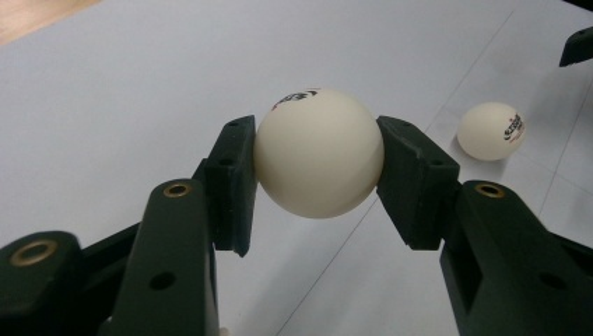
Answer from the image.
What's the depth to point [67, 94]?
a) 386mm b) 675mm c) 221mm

c

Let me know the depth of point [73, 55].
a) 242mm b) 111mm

a

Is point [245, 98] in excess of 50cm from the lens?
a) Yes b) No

b

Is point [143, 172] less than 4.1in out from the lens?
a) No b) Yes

a

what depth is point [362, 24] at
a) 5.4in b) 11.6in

b

